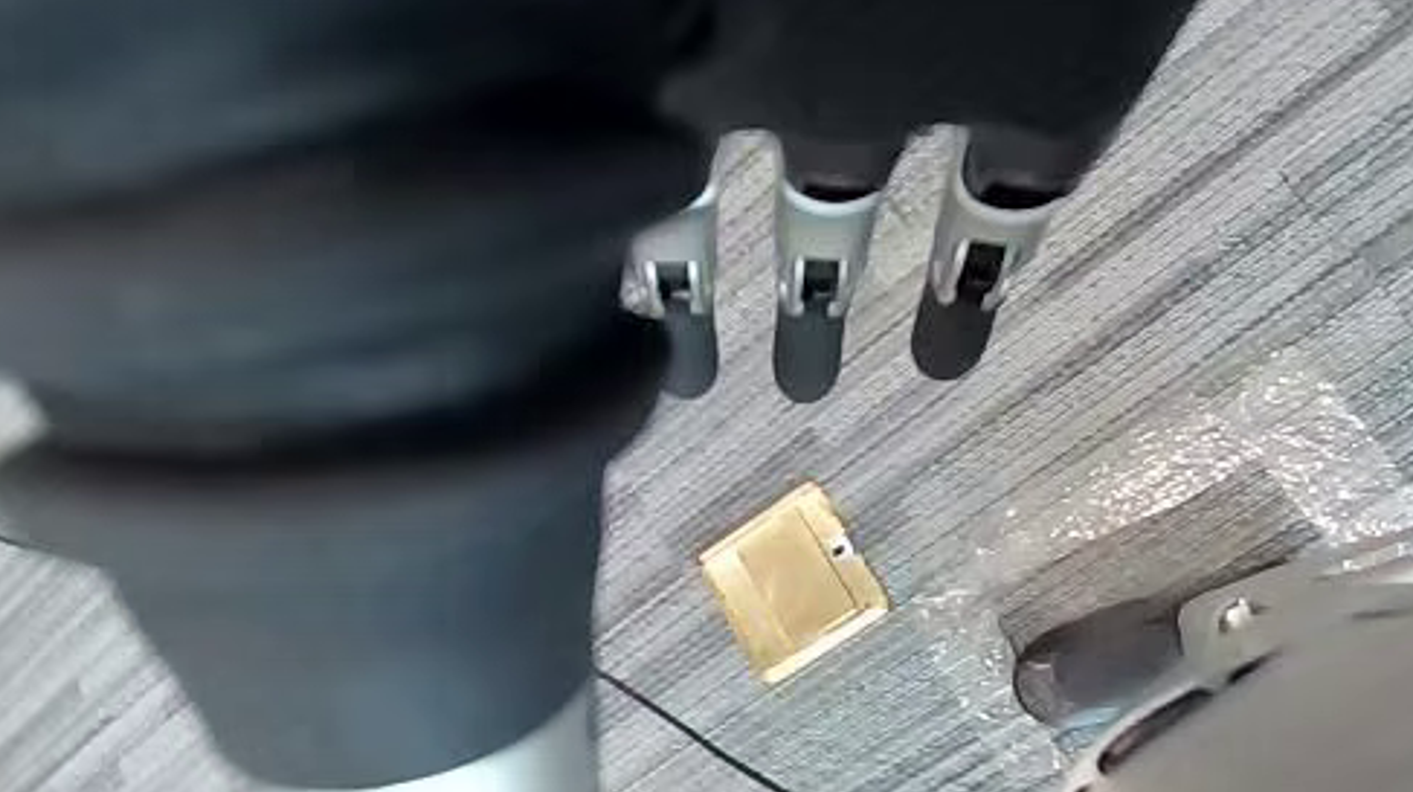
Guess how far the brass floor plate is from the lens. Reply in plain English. Roughly 649 mm.
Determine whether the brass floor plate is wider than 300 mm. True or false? False
